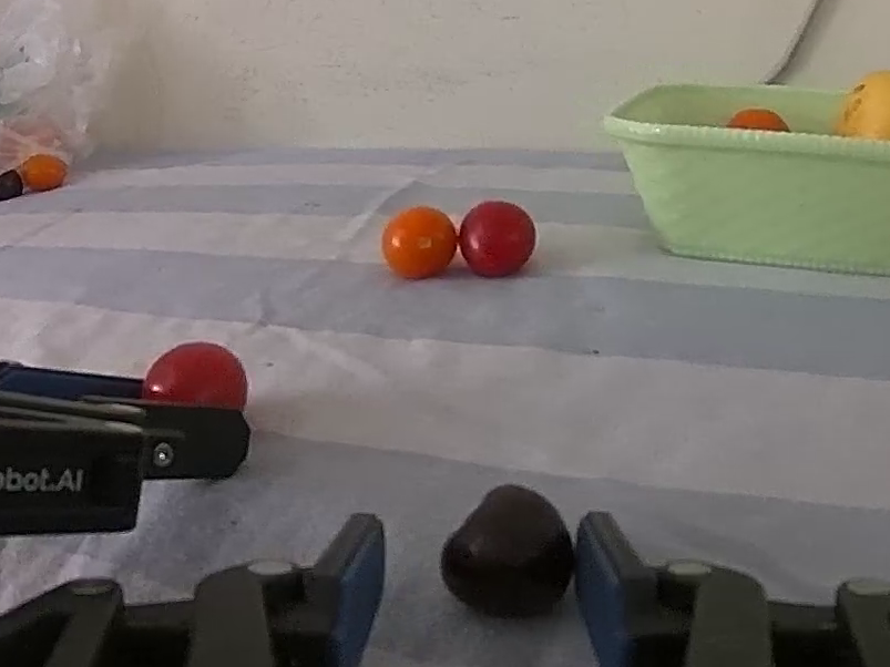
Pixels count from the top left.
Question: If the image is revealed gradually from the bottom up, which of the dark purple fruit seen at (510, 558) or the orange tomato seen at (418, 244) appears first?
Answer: the dark purple fruit

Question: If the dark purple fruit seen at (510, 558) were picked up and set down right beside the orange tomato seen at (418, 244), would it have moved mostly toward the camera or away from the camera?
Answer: away from the camera

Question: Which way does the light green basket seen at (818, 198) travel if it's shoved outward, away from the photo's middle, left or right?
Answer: right

